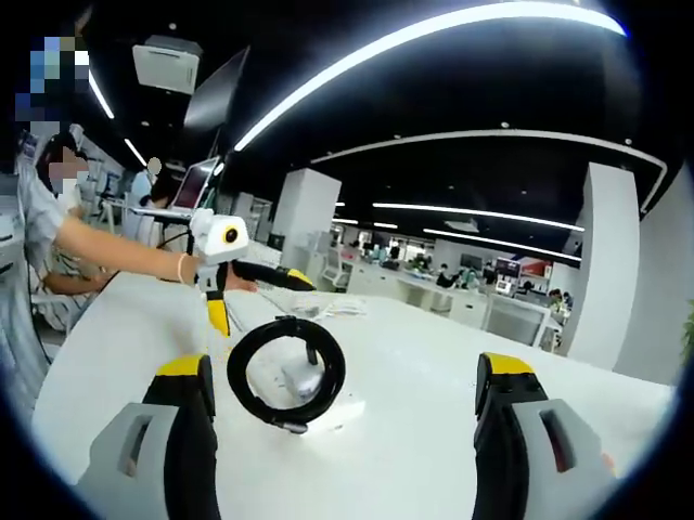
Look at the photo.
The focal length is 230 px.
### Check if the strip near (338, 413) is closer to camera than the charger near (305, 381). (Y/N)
N.

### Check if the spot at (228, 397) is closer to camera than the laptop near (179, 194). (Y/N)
Y.

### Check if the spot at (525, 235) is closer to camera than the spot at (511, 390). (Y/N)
N.

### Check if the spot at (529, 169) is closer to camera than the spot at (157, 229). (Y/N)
N.

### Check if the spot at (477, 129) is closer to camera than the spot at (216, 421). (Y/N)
N.

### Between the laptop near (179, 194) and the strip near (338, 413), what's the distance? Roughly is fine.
1146 mm.

